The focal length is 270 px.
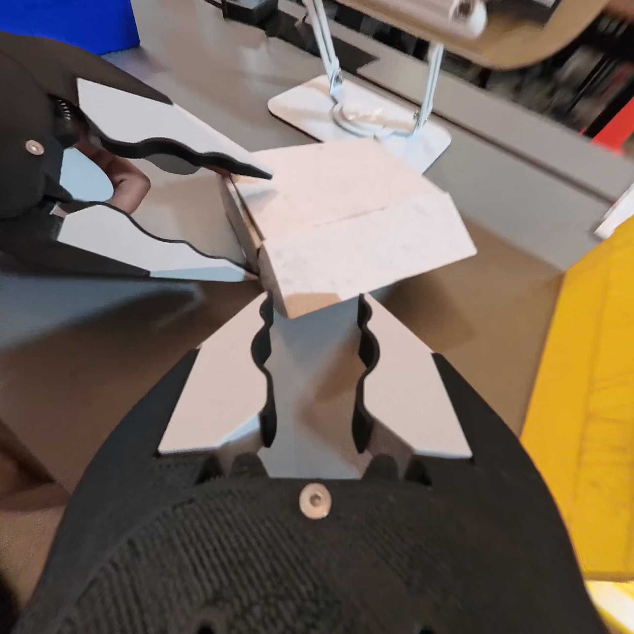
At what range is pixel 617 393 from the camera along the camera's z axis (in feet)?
0.460

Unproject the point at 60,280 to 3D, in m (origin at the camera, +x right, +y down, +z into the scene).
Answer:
(-0.189, -0.027, 0.196)

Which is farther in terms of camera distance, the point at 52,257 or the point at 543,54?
the point at 543,54

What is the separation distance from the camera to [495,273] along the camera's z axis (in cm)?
26.8

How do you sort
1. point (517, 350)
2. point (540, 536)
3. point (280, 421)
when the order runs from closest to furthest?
point (540, 536)
point (280, 421)
point (517, 350)

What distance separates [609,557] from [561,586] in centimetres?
10.6

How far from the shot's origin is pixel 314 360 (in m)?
0.196

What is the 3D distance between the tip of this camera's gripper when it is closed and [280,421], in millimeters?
88

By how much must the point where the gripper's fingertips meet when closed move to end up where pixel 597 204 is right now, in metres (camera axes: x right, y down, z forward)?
(0.378, -0.137, 0.206)

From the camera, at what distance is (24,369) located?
0.541 ft

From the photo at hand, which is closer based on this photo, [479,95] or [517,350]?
[517,350]

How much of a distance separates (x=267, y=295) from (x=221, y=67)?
0.453m

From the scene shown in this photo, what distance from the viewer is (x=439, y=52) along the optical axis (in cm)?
25.1

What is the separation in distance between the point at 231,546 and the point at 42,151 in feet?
0.572

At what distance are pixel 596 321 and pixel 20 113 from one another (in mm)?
347

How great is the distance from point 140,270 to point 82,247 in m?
0.026

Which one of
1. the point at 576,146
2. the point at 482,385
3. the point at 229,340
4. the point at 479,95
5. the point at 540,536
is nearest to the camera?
the point at 540,536

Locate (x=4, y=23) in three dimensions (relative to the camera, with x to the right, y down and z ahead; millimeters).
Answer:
(-326, -306, 278)

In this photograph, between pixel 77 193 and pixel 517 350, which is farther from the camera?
pixel 517 350

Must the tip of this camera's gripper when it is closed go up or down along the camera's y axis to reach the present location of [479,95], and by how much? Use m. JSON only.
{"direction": "up", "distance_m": 0.380}

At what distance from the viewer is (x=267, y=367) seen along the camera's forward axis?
18.9 cm

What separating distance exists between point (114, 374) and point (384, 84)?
0.554m

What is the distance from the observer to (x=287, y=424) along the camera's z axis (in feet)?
0.566

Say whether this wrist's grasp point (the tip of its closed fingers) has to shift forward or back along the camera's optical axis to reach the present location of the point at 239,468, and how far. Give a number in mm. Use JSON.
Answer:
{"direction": "back", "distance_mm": 95}

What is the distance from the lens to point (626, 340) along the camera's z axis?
154 mm

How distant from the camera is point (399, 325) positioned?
10.5 centimetres

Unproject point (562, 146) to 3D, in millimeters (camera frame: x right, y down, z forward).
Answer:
(392, -272, 424)
